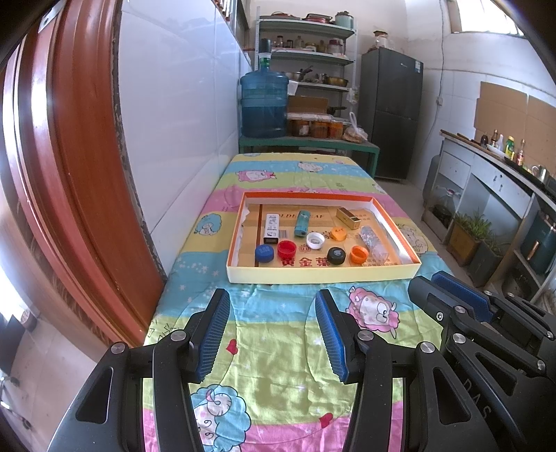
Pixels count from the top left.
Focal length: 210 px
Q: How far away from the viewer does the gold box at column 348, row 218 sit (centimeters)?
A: It's roughly 41.1 cm from the lens.
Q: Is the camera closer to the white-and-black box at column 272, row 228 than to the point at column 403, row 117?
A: Yes.
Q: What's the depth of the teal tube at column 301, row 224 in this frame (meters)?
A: Around 0.390 m.
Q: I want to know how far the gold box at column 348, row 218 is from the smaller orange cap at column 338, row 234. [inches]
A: 2.3 in or so.
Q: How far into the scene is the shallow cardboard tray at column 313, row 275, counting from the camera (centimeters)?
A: Around 28.8 cm.
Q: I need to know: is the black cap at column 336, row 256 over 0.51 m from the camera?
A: No.
